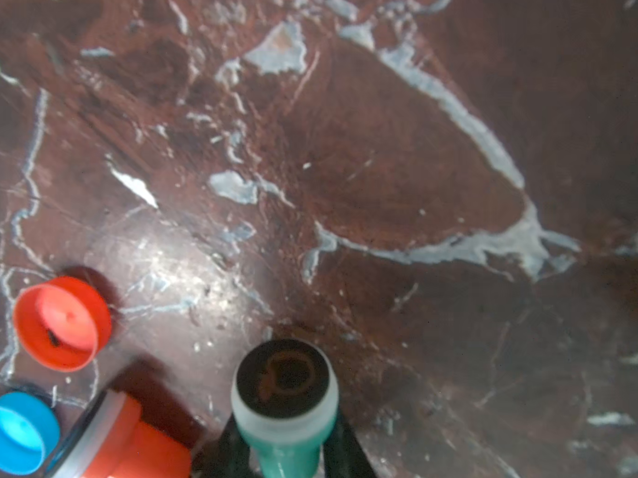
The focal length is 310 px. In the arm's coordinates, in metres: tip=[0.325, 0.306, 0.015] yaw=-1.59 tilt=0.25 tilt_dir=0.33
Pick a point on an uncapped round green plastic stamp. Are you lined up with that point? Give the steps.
Uncapped round green plastic stamp: at (284, 418)
Spot straight below the gripper: (286, 421)
Gap right in the image: about 0.002 m
Gap up in the image: about 0.020 m
Image right, in the arm's axes = (cos(yaw), sin(yaw)) = (cos(-1.59), sin(-1.59)) = (-0.019, -1.000)
Image up, in the arm's axes = (-sin(yaw), cos(yaw)) = (1.000, -0.019)
Move = gap right * image right + gap up * image up = 0.002 * (-0.019, -1.000) + 0.020 * (1.000, -0.019) = (0.020, -0.002) m
Goal = tip + move = (0.325, 0.306) + (0.020, -0.002) = (0.345, 0.304) m
Length of the move = sqrt(0.020^2 + (-0.002)^2) = 0.02010 m
Lined up (within 0.02 m)? 0.02010 >= 0.02, so no
